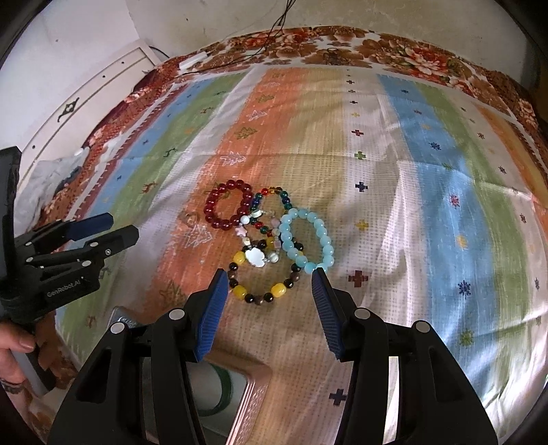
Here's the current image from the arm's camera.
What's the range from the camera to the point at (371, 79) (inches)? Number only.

16.1

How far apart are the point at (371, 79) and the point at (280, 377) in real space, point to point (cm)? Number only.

62.7

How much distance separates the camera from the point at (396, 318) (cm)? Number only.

15.8

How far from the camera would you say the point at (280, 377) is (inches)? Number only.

5.9

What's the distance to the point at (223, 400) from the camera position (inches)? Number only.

5.6

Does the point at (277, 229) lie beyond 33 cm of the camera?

No

